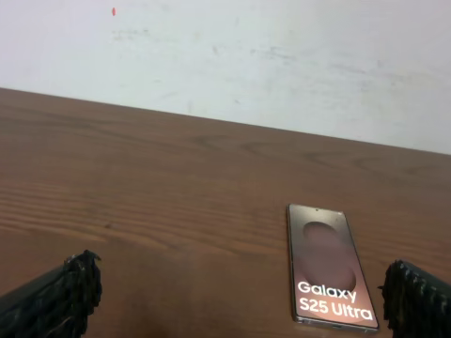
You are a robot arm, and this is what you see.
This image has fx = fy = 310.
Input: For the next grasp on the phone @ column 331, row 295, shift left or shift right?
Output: Right!
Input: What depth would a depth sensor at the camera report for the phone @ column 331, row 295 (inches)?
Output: About 11.6 inches.
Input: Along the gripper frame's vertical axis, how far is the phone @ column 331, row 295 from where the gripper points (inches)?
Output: 6.6 inches down.
